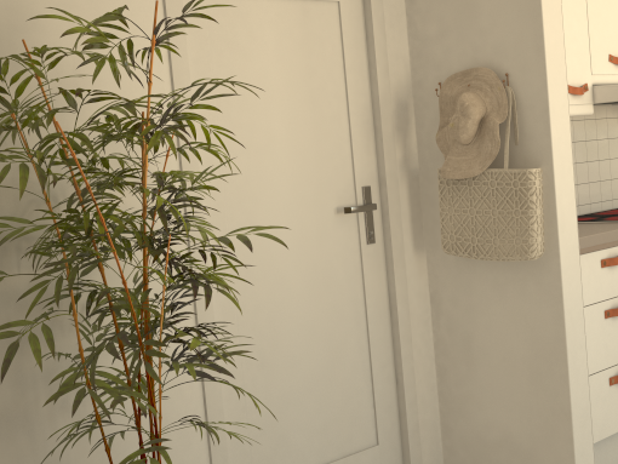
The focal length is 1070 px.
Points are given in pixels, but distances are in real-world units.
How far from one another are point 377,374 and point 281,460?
0.52 metres

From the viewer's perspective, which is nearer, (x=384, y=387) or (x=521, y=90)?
(x=521, y=90)

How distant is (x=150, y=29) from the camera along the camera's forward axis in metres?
3.23

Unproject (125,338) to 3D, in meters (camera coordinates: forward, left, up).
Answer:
(2.42, 0.40, -0.24)

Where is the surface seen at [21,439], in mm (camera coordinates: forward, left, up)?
(2946, 761, -552)

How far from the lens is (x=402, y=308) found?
156 inches

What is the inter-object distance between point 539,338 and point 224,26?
4.94 ft

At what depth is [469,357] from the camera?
156 inches

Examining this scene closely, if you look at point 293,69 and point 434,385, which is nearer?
point 293,69

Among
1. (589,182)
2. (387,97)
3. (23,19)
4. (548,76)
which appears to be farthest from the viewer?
(589,182)

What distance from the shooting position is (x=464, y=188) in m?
3.79

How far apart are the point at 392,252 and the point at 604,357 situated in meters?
0.88

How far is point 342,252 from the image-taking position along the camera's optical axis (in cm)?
381

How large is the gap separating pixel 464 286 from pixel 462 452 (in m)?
0.64

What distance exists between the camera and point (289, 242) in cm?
364

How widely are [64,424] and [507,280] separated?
1.61 metres

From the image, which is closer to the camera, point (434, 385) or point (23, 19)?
point (23, 19)

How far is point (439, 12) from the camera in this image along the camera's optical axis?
387 centimetres

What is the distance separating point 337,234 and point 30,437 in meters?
1.30

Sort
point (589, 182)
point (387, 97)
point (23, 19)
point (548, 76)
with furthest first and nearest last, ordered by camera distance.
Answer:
point (589, 182) → point (387, 97) → point (548, 76) → point (23, 19)

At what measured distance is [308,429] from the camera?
3691 millimetres

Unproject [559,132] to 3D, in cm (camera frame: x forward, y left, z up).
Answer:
(361, -85, 34)

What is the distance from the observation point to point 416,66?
3984 millimetres
